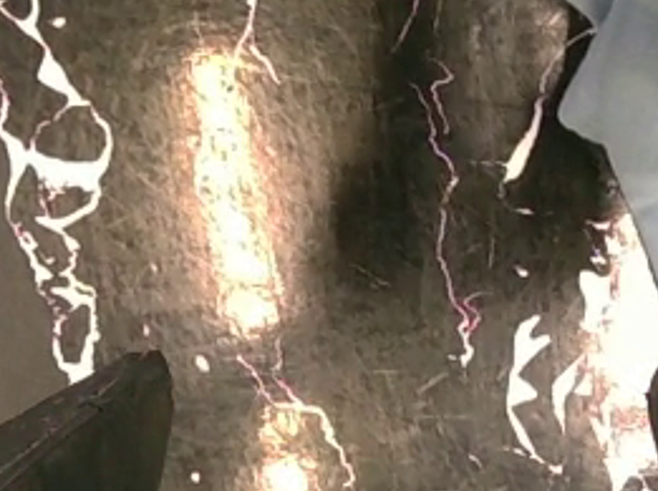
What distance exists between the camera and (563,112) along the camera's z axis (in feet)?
0.668

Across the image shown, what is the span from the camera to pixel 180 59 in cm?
22.1

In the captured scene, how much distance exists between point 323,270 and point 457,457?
56 millimetres

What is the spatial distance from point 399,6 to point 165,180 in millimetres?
66

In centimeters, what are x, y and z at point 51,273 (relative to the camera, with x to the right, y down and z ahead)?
(-6.4, 0.7, 23.7)

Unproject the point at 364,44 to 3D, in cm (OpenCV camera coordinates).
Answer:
(0.8, -4.4, 21.5)

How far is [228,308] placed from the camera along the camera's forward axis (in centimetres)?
23.3

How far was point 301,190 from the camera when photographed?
0.224 m

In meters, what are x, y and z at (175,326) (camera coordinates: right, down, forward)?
(-0.036, 0.019, 0.236)

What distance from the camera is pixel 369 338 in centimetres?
23.0

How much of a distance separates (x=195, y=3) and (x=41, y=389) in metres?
0.100

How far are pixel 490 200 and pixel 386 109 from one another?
0.031 meters

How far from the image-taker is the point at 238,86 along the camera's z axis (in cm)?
22.1

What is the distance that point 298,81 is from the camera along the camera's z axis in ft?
0.717

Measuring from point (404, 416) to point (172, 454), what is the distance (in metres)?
0.058

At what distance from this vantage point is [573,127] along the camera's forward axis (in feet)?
0.671

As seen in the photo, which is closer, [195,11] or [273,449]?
[195,11]

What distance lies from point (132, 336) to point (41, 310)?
22 mm

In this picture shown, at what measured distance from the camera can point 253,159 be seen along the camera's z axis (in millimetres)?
224
